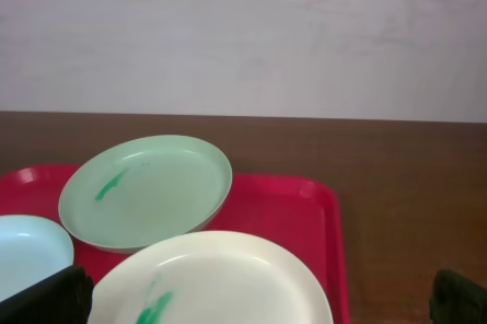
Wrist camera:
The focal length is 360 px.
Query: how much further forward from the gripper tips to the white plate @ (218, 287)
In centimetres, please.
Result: About 15.5 centimetres
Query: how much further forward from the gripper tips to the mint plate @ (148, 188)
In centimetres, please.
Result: About 29.2 centimetres
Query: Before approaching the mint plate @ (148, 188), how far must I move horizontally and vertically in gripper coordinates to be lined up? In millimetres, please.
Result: Left 132 millimetres, down 139 millimetres
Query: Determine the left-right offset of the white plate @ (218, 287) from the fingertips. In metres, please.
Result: Left 0.035 metres
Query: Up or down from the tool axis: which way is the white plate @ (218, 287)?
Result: Down
